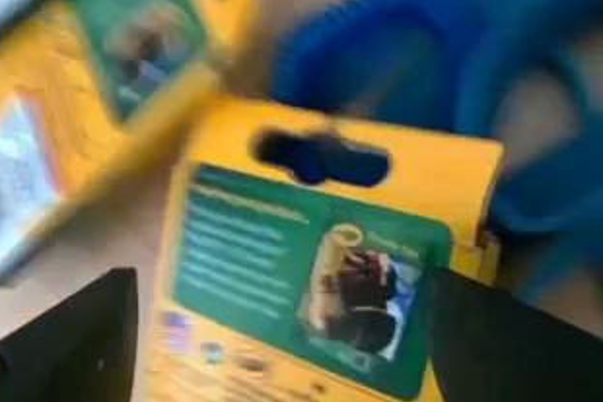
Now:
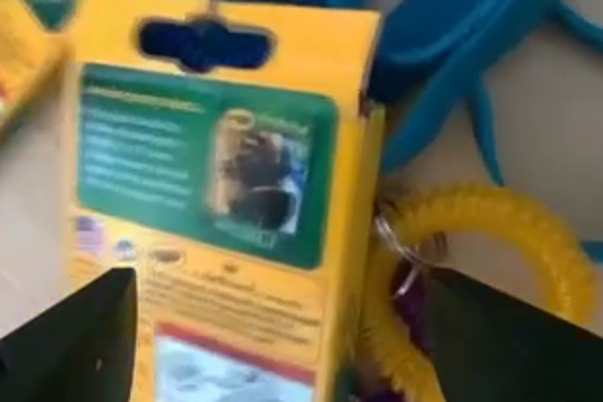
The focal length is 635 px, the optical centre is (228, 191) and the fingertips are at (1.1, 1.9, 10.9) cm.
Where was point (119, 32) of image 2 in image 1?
[237, 137]
